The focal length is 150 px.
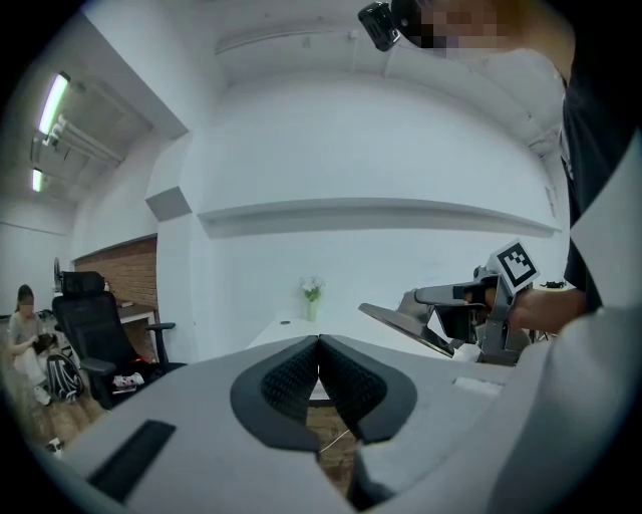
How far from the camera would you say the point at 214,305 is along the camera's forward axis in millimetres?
997

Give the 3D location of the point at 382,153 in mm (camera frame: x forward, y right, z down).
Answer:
(868, 426, -713)

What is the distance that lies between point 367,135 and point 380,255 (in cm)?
87.0

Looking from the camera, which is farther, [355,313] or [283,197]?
[355,313]

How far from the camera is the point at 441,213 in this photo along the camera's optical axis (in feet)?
3.31

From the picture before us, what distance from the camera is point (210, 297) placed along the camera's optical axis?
0.97 metres

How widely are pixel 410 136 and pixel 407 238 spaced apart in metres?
0.81

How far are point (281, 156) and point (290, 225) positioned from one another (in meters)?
0.48

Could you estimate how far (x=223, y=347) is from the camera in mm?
982

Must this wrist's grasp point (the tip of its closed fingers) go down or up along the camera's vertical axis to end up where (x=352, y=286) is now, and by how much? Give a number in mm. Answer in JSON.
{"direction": "down", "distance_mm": 140}

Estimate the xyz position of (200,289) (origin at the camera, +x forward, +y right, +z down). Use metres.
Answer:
(0.890, -0.839, 0.223)

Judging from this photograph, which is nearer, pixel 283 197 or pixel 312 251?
pixel 283 197

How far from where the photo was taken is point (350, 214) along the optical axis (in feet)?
3.34

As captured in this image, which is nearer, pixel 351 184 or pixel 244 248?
pixel 351 184

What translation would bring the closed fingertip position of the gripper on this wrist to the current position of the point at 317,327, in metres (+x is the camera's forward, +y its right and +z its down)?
(0.716, -0.022, 0.349)

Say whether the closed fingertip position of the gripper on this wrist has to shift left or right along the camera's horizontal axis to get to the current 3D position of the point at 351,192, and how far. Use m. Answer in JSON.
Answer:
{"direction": "right", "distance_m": 0.182}

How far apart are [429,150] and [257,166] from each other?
4.193ft

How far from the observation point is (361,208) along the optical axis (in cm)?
101.9

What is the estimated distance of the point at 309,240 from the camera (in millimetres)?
1014

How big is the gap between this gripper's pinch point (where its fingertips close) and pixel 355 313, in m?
0.96

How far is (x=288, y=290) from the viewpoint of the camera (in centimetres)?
99.8

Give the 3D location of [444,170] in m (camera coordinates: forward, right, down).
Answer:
(0.854, 0.939, -0.660)

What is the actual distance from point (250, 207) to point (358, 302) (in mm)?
954

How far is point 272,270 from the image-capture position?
100.7cm

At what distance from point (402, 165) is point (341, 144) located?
1.439 feet
